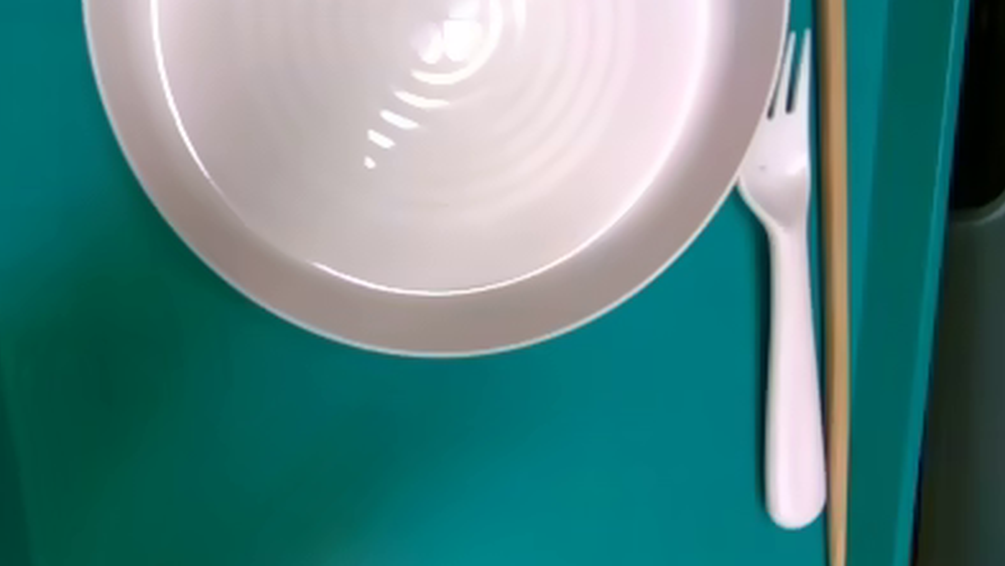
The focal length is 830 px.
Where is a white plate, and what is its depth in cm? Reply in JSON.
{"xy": [440, 87], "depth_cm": 23.6}
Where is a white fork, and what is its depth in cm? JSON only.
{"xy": [774, 182], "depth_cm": 25.1}
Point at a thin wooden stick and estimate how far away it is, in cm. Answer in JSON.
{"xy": [843, 508], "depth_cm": 28.6}
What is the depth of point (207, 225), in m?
0.23
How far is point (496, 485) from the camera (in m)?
0.27
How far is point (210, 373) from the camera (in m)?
0.25
